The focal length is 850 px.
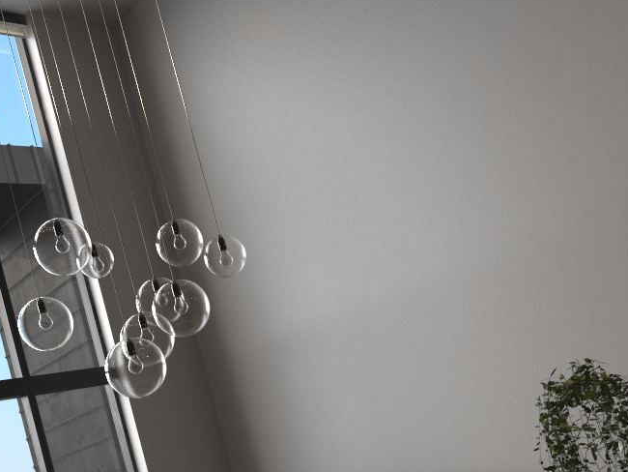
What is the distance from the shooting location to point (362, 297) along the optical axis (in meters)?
6.92

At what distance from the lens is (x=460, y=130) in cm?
631

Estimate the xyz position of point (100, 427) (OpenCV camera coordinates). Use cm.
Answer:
(-197, 174, 758)

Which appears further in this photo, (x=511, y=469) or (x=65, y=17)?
(x=65, y=17)

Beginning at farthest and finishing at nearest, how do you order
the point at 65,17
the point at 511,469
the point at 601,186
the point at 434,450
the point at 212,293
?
the point at 65,17 > the point at 212,293 > the point at 434,450 > the point at 511,469 > the point at 601,186

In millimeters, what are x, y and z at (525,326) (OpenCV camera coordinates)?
(1453, 621, 5909)

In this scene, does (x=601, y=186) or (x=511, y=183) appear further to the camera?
(x=511, y=183)

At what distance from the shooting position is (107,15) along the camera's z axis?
9.01 metres

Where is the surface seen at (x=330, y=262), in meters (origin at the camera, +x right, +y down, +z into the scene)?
(0.14, 0.22, 7.16)

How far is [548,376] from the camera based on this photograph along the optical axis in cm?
578

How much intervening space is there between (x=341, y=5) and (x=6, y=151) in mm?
3346

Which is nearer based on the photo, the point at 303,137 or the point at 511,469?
the point at 511,469

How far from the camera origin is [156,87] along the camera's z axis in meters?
8.75

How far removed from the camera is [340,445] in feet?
23.2

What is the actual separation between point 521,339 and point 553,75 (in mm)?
1702

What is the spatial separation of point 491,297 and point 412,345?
791mm

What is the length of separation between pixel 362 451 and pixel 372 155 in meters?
2.37

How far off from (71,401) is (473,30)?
450cm

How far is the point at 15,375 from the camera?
7217 millimetres

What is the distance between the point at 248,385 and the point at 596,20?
13.7 feet

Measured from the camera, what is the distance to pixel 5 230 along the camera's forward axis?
7721 millimetres

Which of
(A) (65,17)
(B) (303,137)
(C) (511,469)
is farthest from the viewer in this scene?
(A) (65,17)

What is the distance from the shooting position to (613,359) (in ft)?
18.0
